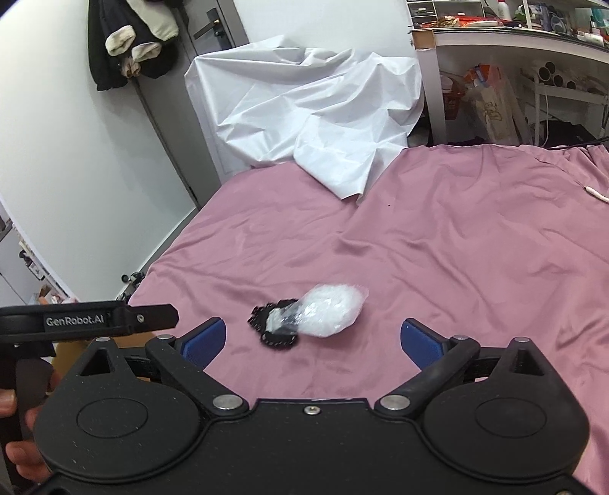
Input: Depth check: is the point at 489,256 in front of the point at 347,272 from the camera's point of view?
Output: Yes.
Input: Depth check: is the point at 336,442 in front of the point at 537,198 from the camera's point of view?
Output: Yes.
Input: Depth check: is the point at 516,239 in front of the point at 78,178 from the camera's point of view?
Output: Yes.
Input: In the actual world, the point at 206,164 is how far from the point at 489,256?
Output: 1481 millimetres.
